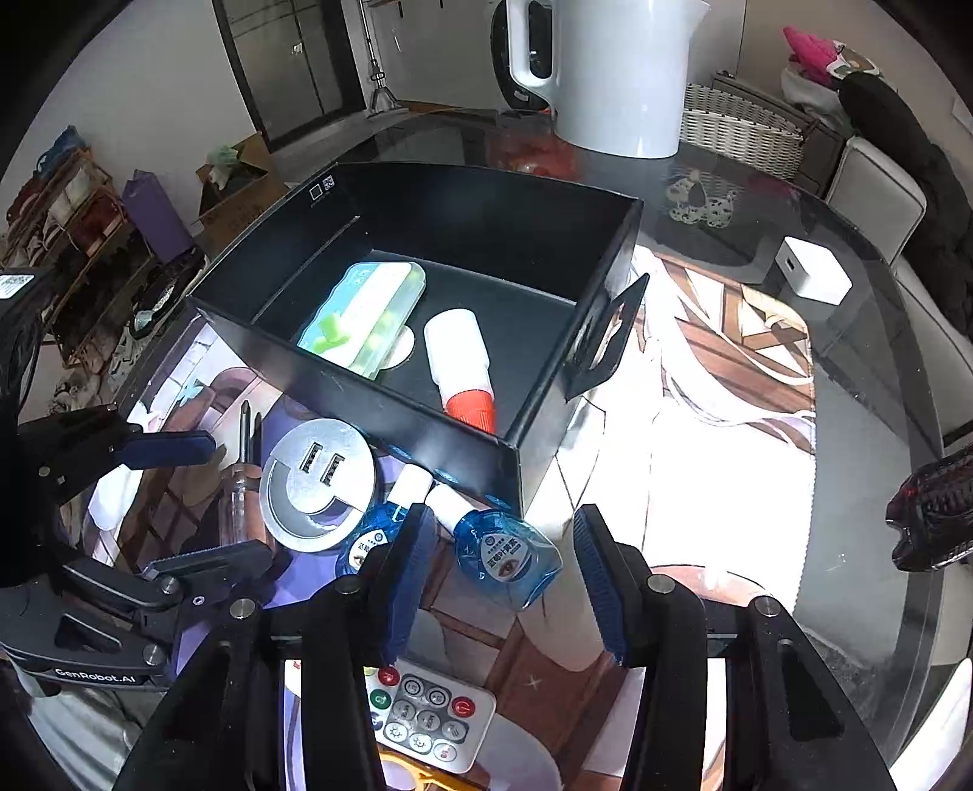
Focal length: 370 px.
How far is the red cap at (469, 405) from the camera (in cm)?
14.5
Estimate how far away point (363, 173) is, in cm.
17.0
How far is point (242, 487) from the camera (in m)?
0.137
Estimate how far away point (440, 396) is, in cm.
16.9
